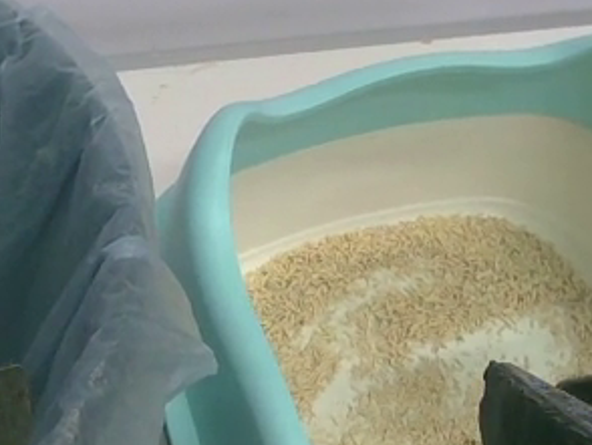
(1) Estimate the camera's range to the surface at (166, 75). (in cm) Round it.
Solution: Approximately 62 cm.
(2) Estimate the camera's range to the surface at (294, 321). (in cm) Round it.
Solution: Approximately 50 cm.
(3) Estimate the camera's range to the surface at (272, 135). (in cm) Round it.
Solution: Approximately 41 cm.
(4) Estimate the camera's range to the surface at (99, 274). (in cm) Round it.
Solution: Approximately 20 cm.
